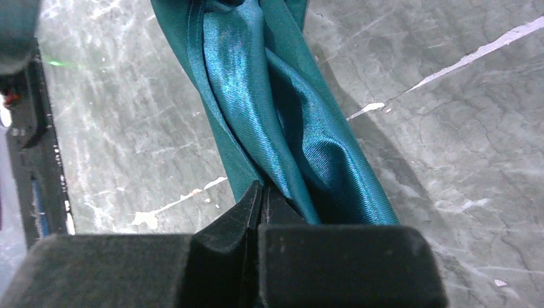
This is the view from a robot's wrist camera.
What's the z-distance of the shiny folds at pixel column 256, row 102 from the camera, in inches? 5.0in
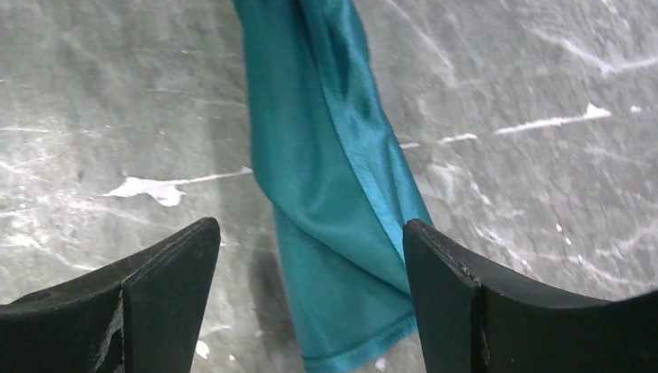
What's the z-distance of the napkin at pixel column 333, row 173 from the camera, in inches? 7.4in
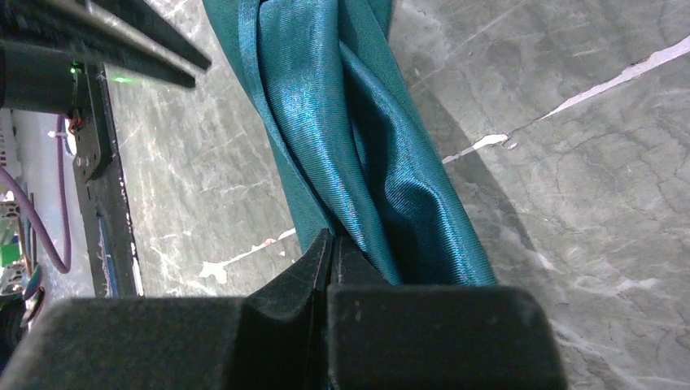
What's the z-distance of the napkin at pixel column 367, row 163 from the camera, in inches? 5.2in
